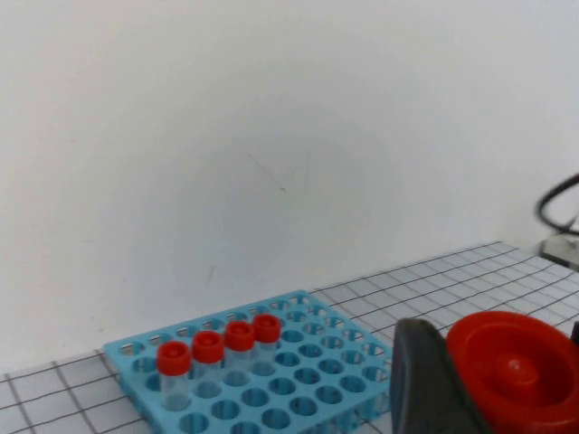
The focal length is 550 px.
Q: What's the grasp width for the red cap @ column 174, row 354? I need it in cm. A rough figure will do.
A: 3 cm
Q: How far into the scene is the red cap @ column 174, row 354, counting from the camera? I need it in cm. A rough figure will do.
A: 51 cm
